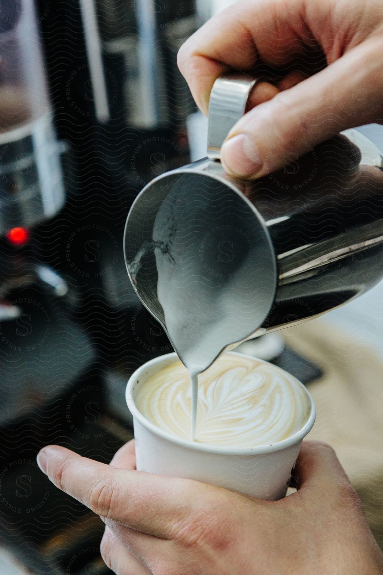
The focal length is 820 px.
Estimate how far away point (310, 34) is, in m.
0.418
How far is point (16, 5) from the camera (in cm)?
53.0
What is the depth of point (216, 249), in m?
0.393
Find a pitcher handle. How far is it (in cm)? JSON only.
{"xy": [227, 108], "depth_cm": 37.4}
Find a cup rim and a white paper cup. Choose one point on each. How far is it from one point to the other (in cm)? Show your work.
Cup rim: pixel (206, 446), depth ~ 37.7 cm
White paper cup: pixel (214, 460), depth ~ 38.3 cm
Difference in the image plane ~ 0.8 cm
Depth difference = 38.3 - 37.7 = 0.6 cm
Total distance = sqrt(difference in the image plane**2 + depth difference**2) = sqrt(0.8**2 + 0.6**2) = 1.0 cm
